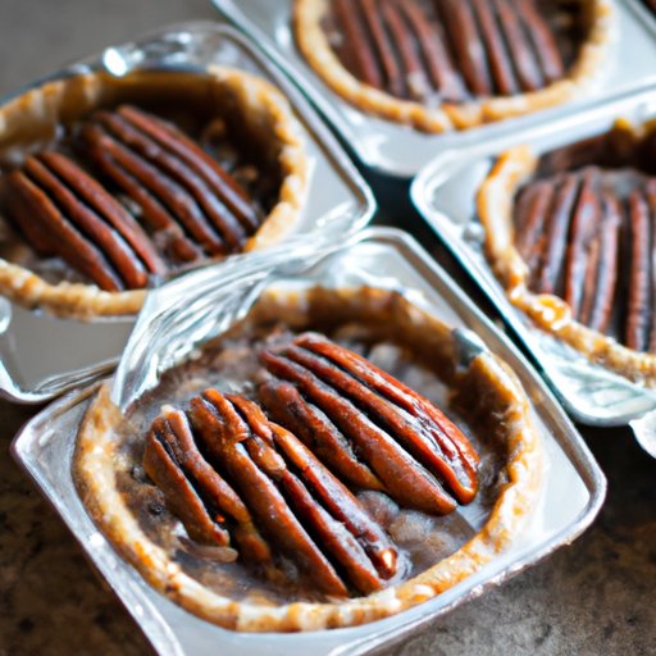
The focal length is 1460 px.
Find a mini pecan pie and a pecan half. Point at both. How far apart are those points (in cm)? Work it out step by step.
Mini pecan pie: pixel (317, 465), depth ≈ 24.4 cm
Pecan half: pixel (382, 423), depth ≈ 25.1 cm
Gap in the image plane ≈ 1.3 cm
Depth gap = 25.1 - 24.4 = 0.7 cm
Total distance = √(gap in the image plane² + depth gap²) = √(1.3² + 0.7²) = 1.5 cm
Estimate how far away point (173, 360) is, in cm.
27.0
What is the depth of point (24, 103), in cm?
30.8
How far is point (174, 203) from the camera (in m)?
0.294
